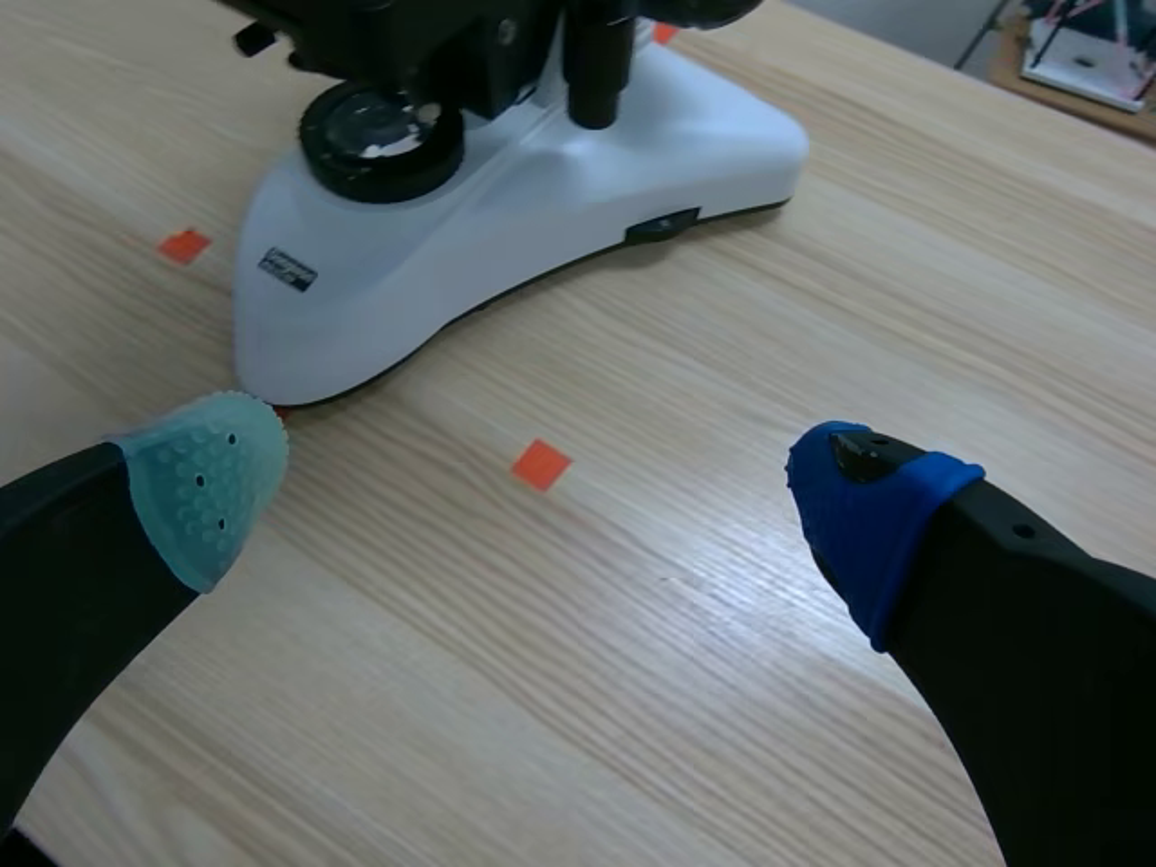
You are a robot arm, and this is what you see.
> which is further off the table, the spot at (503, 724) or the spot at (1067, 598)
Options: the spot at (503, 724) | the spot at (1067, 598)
the spot at (1067, 598)
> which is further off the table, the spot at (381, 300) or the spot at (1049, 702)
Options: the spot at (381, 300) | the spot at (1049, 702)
the spot at (1049, 702)
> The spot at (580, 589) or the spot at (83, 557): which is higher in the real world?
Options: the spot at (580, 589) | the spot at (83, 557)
the spot at (83, 557)
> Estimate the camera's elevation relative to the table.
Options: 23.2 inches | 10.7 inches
10.7 inches
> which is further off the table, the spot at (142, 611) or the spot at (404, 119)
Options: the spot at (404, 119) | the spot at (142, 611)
the spot at (142, 611)
